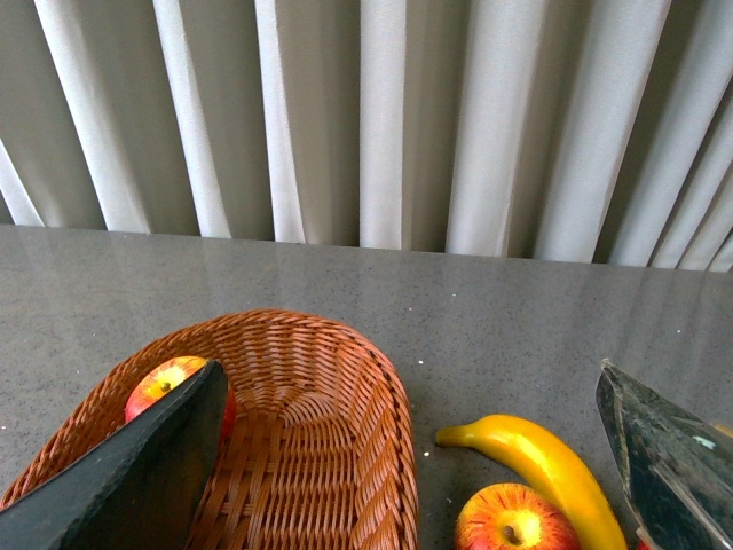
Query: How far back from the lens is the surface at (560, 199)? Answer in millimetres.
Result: 622
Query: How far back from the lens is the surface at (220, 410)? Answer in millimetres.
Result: 97
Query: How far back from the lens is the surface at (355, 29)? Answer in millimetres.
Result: 552
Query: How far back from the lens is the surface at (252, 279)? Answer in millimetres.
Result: 607
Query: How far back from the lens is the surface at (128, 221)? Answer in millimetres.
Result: 716
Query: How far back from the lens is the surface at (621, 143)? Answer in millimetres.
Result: 553
